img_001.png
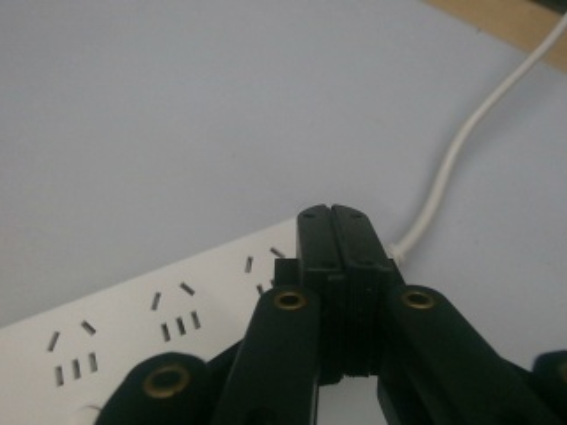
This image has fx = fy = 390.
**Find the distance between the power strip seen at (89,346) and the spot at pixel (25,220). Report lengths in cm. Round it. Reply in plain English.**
Straight line: 10 centimetres.

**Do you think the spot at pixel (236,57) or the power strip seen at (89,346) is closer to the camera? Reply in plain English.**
It's the power strip seen at (89,346).

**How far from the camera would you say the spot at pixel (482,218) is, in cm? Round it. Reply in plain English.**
Approximately 22 centimetres.

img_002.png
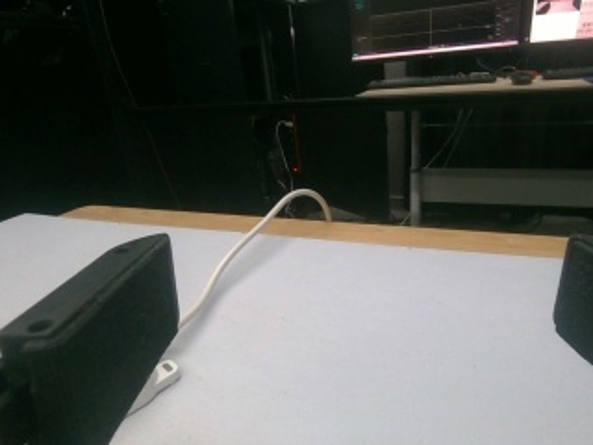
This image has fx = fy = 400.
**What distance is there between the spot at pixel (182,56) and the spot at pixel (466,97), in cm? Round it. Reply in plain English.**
Best guess: 106 centimetres.

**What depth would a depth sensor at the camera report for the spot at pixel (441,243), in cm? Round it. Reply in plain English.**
Somewhere near 44 centimetres.

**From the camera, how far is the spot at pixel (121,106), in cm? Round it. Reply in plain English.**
Estimated at 154 centimetres.

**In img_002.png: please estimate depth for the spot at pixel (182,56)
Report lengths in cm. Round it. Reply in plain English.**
Its depth is about 155 centimetres.

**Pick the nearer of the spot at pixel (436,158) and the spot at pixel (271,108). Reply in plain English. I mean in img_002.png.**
The spot at pixel (271,108) is closest.

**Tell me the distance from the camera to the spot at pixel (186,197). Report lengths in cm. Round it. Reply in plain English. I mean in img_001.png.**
Depth: 23 centimetres.

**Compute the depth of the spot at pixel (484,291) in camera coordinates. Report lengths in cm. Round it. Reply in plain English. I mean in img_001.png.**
About 20 centimetres.

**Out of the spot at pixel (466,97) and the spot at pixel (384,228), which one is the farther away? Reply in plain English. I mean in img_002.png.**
The spot at pixel (466,97) is more distant.

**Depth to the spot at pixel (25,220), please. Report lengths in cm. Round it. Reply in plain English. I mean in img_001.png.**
The spot at pixel (25,220) sits about 22 centimetres away.

